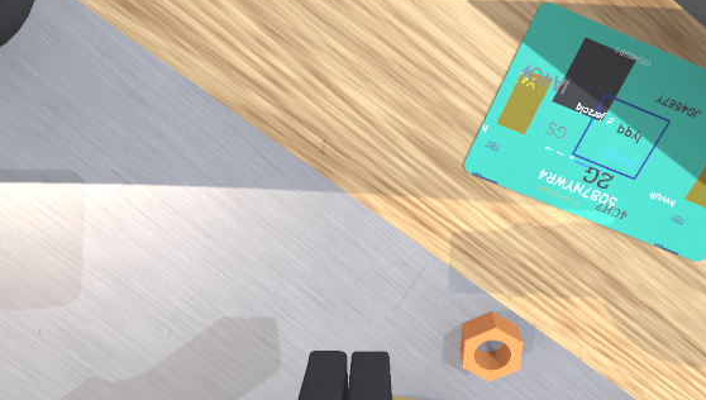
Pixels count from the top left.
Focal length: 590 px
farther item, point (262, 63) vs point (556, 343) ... point (556, 343)
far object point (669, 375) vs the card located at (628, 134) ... point (669, 375)
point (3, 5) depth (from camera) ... 16.1 centimetres
